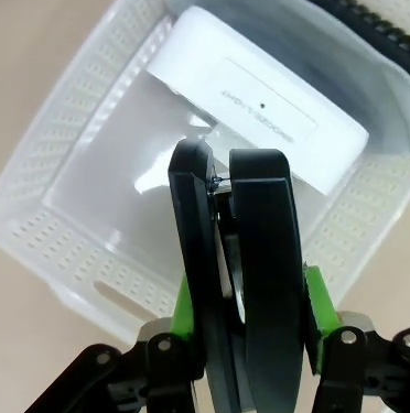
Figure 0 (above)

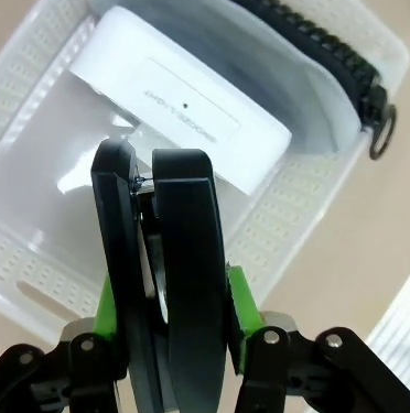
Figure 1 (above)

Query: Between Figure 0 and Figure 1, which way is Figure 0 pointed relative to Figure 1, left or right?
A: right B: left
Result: B: left
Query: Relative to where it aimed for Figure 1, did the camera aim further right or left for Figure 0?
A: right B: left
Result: B: left
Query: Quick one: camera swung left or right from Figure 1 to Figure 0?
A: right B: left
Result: B: left
